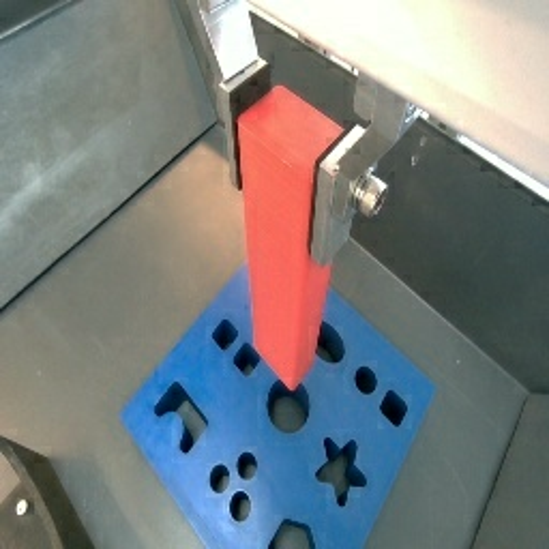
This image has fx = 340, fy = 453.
Distance of the surface at (x=46, y=58) from the lens?
Answer:
0.444 meters
What's the distance from my viewpoint to the surface at (x=61, y=406)?
Answer:
0.382 meters
What's the distance to the surface at (x=264, y=174) from the camera position?
Answer:
0.130 meters
At what distance from the camera does the surface at (x=320, y=502) appear?
Answer:
0.298 meters
